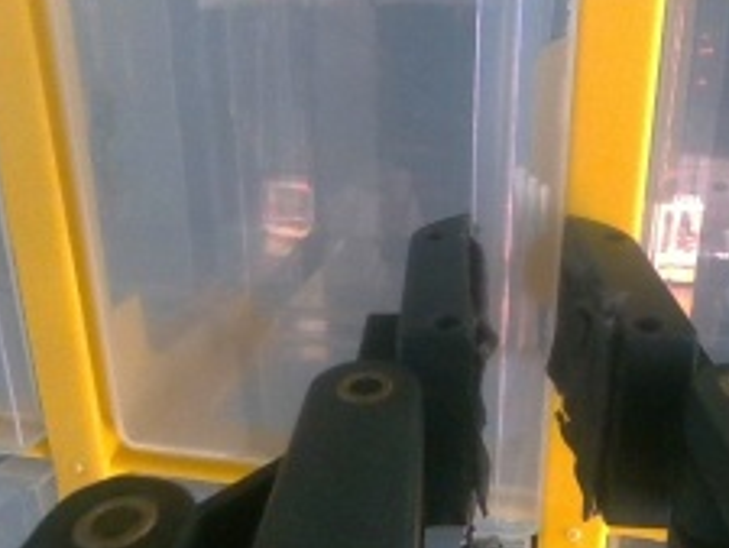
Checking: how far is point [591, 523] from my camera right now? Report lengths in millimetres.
Depth: 107 mm.
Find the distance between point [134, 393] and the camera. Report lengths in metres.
0.130 m or so.
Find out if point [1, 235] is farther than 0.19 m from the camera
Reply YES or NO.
NO
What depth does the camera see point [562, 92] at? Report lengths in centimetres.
I'd say 7.8 cm.
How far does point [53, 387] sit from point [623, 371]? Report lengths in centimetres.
Roughly 8.9 cm.
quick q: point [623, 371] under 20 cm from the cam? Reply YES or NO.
YES
